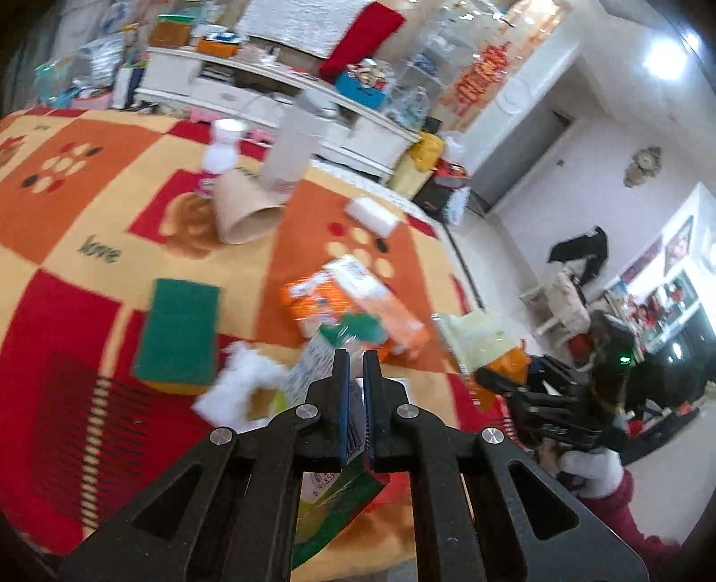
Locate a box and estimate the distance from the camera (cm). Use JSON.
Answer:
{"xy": [372, 291], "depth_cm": 34.1}

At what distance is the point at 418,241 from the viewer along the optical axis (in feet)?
1.791

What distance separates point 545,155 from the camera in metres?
2.573

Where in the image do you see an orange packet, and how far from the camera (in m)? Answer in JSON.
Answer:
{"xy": [313, 300], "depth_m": 0.295}

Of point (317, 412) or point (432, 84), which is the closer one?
point (317, 412)

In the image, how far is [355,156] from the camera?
1.702 metres

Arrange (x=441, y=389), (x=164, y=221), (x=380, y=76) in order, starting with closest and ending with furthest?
(x=164, y=221) → (x=441, y=389) → (x=380, y=76)

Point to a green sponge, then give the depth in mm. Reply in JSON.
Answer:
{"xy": [179, 327], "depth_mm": 195}

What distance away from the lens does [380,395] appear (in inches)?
3.51

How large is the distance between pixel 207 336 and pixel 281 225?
0.209m

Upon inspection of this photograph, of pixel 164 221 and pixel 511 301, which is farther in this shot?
pixel 511 301

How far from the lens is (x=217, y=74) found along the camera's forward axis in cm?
113.9

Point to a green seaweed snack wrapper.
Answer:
(313, 372)

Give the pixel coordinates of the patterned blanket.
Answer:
(67, 287)

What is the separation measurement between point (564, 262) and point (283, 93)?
2589 mm

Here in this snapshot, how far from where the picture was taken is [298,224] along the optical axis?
386 millimetres

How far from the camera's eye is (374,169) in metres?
1.800

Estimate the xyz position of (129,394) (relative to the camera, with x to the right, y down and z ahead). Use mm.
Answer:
(-181, 82, 156)

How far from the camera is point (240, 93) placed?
4.039 ft

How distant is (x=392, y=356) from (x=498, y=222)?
3.511 m

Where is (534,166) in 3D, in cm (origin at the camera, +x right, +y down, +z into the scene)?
(232.0, -161.9, 272.4)

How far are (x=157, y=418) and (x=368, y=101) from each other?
180.5 cm
